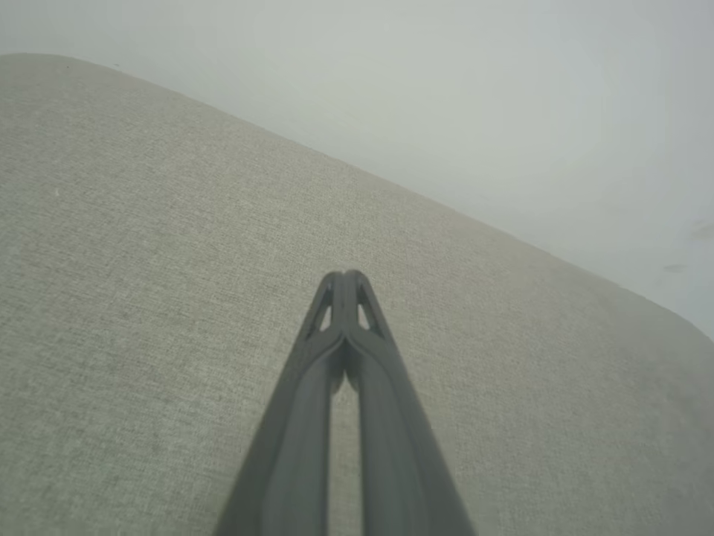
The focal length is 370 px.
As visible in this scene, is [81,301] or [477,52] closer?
[81,301]

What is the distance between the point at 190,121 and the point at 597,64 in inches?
22.87

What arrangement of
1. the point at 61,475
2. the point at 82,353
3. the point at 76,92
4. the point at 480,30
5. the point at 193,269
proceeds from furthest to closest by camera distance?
the point at 480,30
the point at 76,92
the point at 193,269
the point at 82,353
the point at 61,475

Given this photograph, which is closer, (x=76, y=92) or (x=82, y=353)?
(x=82, y=353)

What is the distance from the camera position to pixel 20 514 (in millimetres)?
129

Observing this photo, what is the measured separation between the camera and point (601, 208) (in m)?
0.670

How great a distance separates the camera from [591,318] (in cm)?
41.0

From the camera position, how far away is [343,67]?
1.804 feet

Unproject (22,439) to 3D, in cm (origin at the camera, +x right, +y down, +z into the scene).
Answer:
(-13.7, 7.0, 14.4)

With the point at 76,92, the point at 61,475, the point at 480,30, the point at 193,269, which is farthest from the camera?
the point at 480,30

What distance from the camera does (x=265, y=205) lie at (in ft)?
1.031

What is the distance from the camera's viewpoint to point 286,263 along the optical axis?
0.891 feet

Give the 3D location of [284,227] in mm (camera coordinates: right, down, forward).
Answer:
(-61, -34, 302)

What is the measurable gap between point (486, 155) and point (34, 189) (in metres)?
0.603

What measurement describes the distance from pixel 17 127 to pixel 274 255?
8.85 inches

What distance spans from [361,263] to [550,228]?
0.552m

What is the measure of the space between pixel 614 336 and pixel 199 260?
43.3 centimetres

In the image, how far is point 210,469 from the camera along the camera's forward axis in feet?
0.545

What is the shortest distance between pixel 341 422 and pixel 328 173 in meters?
0.287

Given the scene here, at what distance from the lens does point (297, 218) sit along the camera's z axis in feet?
1.049

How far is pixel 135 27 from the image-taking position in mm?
534

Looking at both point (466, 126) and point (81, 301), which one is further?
point (466, 126)

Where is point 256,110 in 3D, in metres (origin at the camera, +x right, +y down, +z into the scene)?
(-0.168, -0.265, 0.599)
